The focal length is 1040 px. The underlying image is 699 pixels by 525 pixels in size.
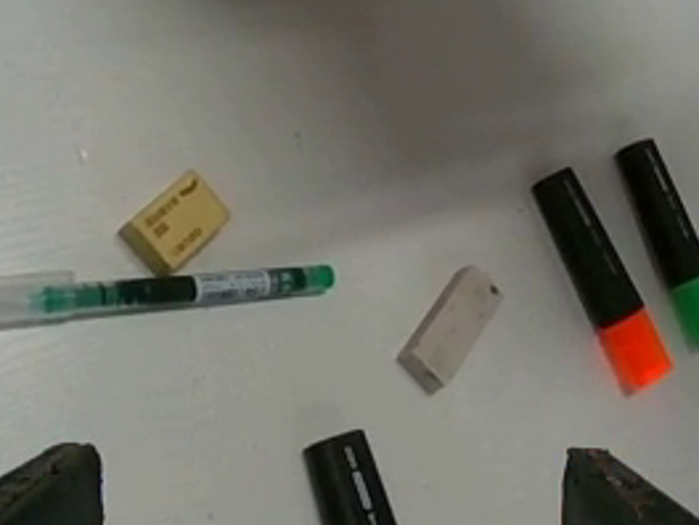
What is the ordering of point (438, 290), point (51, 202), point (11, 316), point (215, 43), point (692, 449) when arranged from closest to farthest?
point (11, 316), point (51, 202), point (215, 43), point (438, 290), point (692, 449)

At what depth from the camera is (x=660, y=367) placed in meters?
0.47

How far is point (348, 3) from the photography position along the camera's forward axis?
444mm

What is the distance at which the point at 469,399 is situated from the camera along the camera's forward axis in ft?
1.38

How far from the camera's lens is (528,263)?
1.521 feet

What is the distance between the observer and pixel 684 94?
56.8 centimetres

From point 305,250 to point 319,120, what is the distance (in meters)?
0.06

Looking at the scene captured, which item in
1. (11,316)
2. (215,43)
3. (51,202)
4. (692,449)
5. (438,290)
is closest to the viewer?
(11,316)

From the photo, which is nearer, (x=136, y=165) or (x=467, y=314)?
(x=136, y=165)

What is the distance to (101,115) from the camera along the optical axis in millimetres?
364

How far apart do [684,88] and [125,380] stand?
36.8 centimetres

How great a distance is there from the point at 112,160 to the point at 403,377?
13.7cm

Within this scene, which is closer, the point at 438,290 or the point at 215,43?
the point at 215,43

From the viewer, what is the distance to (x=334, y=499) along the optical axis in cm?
36.3

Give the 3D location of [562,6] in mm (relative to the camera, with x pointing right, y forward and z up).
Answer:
(106, 528, 126)

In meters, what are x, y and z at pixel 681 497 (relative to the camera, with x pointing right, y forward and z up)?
(0.157, 0.479, -0.110)

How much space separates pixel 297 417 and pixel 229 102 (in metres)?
0.12

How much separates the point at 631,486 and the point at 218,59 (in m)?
0.31

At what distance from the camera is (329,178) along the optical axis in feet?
1.36

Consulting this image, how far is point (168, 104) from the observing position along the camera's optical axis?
38.1cm

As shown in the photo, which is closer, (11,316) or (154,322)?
(11,316)

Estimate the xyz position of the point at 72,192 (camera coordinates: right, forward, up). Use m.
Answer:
(-0.092, 0.349, 0.023)

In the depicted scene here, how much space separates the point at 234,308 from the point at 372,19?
0.15 meters
